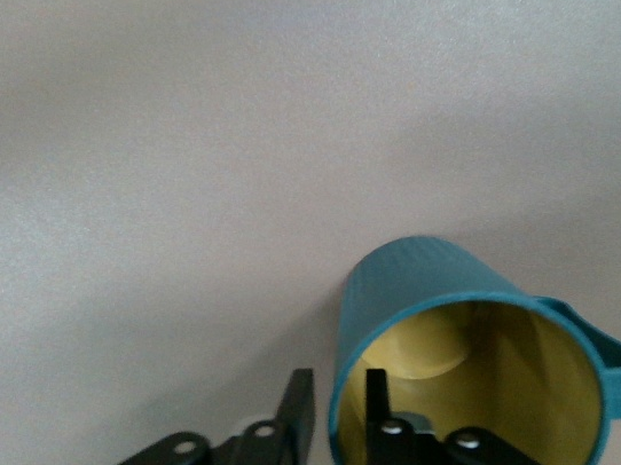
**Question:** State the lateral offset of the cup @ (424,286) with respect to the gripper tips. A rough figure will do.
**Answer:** 28 mm right

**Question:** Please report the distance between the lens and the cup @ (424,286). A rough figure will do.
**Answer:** 139 mm

